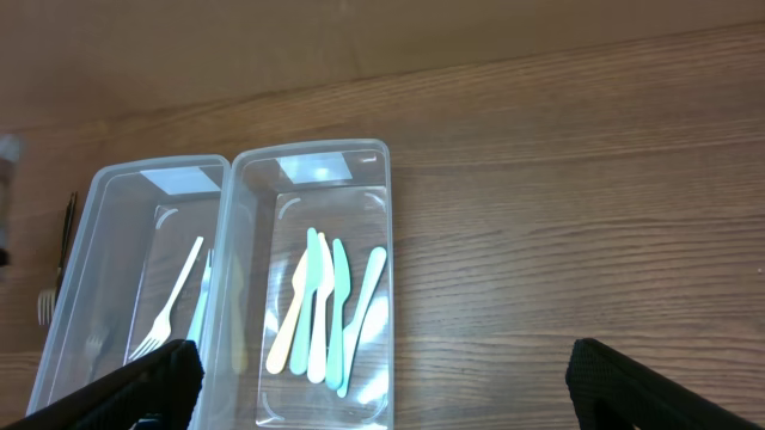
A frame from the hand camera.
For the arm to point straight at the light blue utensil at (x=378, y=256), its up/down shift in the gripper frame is 17 cm down.
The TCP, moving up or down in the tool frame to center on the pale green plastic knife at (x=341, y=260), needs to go 18 cm down.
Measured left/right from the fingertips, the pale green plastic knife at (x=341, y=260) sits 5 cm left.
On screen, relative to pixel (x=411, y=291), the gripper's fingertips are lower.
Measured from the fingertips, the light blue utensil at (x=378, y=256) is 38 cm away.
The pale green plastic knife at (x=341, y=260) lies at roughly 48 cm from the camera.
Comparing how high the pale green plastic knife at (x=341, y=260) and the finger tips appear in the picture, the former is higher.
